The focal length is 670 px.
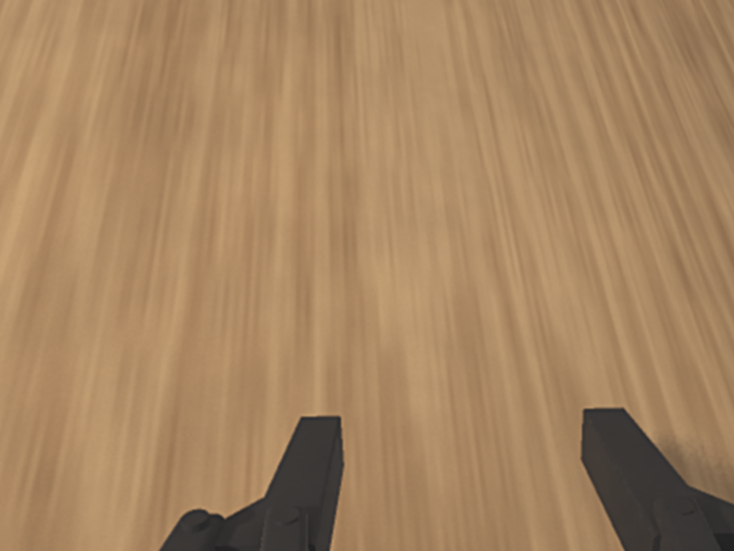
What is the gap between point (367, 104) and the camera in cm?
32.9

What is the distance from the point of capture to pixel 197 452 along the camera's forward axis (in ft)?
0.73

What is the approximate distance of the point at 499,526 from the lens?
0.22 meters

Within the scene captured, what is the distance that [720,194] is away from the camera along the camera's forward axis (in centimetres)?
33.8

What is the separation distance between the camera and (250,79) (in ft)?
1.06

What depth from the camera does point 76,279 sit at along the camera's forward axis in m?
0.25

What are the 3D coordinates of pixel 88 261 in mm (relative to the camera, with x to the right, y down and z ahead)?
(-103, -5, 255)

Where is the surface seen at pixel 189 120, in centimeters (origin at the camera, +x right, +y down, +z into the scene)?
(-7.8, -6.8, 30.3)

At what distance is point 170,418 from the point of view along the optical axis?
0.743 feet

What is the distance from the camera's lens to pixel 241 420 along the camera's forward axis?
23.0 centimetres

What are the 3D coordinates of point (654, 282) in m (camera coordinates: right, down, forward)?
(0.129, 0.003, 0.297)

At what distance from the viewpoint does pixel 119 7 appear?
13.24 inches
